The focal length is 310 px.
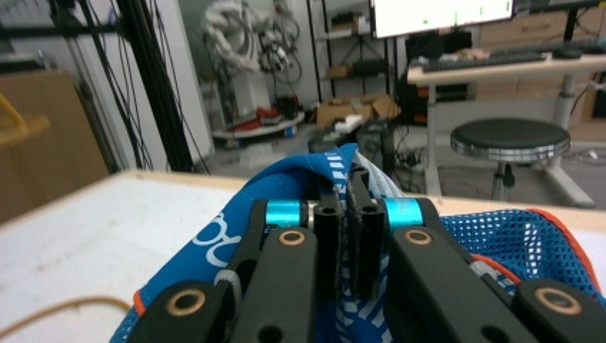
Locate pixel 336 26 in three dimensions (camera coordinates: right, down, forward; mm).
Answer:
(327, -1409, 3021)

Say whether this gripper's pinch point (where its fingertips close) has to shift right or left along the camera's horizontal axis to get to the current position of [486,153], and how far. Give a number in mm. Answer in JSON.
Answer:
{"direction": "right", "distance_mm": 538}

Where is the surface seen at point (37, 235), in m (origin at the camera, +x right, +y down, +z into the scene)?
(-0.385, 0.093, 0.448)

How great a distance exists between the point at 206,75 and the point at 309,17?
3.701 feet

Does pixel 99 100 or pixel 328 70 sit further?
pixel 328 70

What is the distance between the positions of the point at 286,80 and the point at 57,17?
2.676 m

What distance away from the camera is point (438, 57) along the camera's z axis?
5.217 feet

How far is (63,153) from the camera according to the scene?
1.658m

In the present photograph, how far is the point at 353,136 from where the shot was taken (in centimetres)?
171.1

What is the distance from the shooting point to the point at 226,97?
3.119 meters

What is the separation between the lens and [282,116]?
3.034m

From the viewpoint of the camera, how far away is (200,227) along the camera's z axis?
1.320 feet

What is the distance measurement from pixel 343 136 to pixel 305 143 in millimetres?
1128

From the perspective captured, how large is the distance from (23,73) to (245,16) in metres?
1.786

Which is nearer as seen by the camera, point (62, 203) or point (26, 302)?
point (26, 302)

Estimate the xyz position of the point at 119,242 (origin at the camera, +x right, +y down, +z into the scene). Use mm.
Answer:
(-235, 92, 396)

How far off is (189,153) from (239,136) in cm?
139.8

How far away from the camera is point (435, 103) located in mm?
1624

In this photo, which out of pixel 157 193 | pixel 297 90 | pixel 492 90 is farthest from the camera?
pixel 297 90

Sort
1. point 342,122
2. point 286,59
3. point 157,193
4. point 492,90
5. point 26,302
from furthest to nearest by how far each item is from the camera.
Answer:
point 286,59 → point 492,90 → point 342,122 → point 157,193 → point 26,302

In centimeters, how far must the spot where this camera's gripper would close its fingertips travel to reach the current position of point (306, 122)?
330.5

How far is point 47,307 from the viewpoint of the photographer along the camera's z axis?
29.9 cm

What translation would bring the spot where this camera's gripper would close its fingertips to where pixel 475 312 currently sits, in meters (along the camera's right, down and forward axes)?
(0.019, 0.016, -0.063)

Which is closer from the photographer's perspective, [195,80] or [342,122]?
[342,122]

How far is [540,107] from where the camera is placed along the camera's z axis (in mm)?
1502

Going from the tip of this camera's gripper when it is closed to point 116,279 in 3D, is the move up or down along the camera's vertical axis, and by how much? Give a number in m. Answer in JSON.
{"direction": "down", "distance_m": 0.109}

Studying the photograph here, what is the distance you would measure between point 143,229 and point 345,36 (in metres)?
2.933
